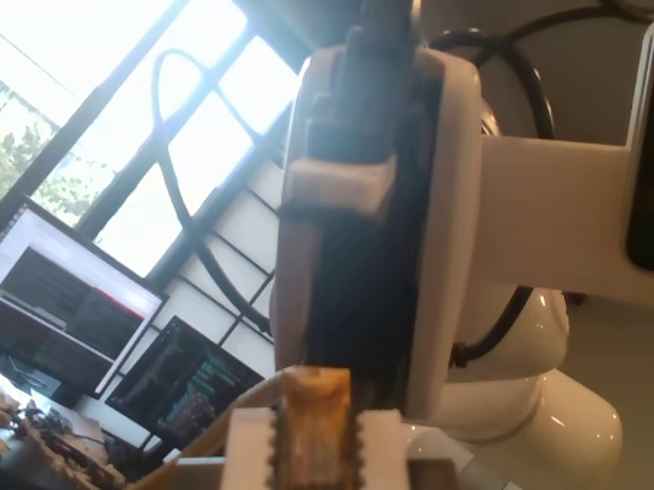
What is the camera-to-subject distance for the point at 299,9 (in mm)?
2985

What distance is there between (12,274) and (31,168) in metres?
0.828

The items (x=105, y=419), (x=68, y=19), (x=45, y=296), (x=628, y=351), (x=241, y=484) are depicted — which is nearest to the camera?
(x=241, y=484)

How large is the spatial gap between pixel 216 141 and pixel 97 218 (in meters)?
0.525

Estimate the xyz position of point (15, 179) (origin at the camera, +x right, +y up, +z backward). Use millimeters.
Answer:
(-1039, 220, -2968)

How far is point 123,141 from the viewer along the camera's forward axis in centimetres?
308.7

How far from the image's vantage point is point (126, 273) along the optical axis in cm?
237.5

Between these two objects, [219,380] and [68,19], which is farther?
[68,19]

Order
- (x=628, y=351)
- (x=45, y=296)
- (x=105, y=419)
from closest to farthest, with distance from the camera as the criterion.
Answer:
(x=45, y=296), (x=105, y=419), (x=628, y=351)

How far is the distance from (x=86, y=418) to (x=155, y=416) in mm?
201

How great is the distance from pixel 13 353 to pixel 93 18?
4.327 ft

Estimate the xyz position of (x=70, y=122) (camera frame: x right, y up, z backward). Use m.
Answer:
(-0.863, 0.412, -2.988)

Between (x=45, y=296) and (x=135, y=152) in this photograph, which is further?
(x=135, y=152)

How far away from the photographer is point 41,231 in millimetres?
2226

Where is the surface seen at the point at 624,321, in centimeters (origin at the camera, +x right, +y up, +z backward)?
(115.5, -29.5, -345.3)

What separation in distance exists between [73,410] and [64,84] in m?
1.190

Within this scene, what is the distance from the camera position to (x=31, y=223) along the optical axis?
2.210 metres

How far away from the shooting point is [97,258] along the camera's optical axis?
91.32 inches

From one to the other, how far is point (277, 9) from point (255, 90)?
1.269 feet

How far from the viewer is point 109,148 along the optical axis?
306.7cm

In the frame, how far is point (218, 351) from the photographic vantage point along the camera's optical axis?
260.5 cm

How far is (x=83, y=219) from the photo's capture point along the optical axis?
303.2 centimetres
